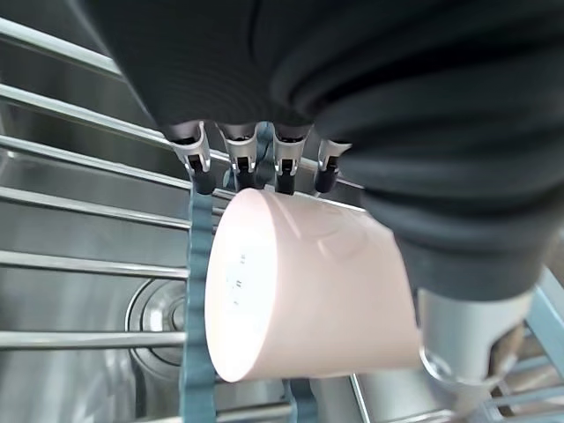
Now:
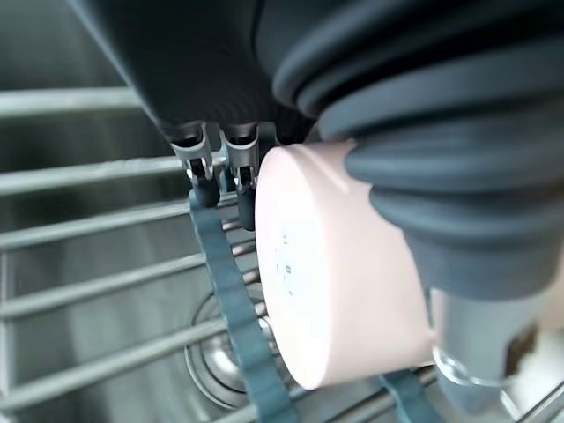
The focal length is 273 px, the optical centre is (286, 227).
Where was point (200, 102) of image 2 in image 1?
on the gripper
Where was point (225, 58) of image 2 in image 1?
on the gripper
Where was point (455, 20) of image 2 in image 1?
on the gripper
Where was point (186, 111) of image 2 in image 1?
on the gripper
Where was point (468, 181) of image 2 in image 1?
on the gripper
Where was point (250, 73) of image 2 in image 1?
on the gripper
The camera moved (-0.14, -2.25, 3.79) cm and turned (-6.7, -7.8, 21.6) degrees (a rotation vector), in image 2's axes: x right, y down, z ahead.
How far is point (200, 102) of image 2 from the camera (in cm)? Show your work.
Same point in image 1: it moves with the camera, so can't triangulate
Depth ≈ 7.9 cm
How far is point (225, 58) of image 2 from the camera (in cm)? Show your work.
Same point in image 1: it moves with the camera, so can't triangulate
Depth ≈ 6.2 cm
